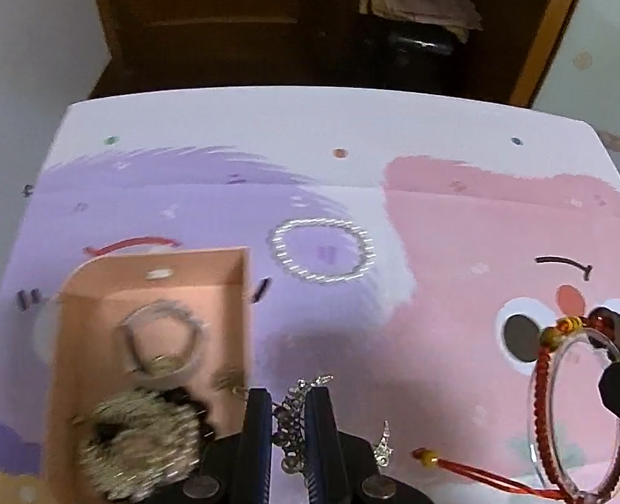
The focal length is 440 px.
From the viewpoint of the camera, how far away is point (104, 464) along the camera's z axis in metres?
0.23

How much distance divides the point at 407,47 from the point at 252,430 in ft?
3.90

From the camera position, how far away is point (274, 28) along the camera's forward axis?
57.52 inches

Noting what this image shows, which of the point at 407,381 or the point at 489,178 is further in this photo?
the point at 489,178

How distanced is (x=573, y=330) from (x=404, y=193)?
11.00 inches

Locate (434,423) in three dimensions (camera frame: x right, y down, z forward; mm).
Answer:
(88, 117, 280)

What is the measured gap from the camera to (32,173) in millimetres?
1070

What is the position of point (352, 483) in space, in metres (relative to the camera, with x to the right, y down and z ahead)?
(0.009, 0.046, 0.079)

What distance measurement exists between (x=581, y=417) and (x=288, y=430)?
28.8 centimetres

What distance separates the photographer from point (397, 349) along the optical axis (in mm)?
309

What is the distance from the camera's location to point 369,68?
1332 mm

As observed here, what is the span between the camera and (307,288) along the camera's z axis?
0.33 m

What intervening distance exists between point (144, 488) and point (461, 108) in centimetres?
48.6

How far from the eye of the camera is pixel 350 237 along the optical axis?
1.180 ft

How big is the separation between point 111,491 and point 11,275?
0.21 meters

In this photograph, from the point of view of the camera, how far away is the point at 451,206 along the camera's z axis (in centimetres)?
38.8

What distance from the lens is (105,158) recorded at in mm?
397

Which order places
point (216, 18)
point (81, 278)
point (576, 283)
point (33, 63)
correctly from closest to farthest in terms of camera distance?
1. point (81, 278)
2. point (576, 283)
3. point (33, 63)
4. point (216, 18)

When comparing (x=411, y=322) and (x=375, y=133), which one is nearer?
(x=411, y=322)

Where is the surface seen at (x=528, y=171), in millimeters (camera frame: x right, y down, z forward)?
(236, -90, 429)

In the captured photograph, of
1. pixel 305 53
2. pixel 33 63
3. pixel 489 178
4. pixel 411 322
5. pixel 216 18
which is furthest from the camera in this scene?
pixel 305 53

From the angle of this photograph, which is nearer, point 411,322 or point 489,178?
point 411,322

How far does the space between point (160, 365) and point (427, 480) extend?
0.20 meters
